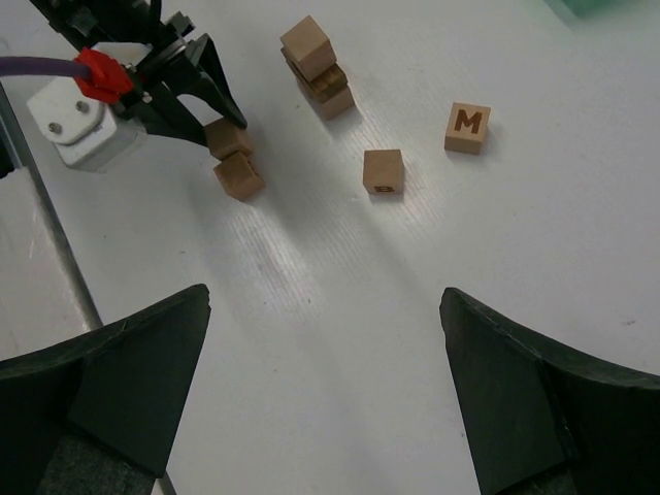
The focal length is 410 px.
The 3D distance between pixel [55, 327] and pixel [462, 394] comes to 44 centimetres.
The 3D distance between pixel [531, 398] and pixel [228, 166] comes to 33 centimetres.
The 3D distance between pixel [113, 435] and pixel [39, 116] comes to 19 centimetres.
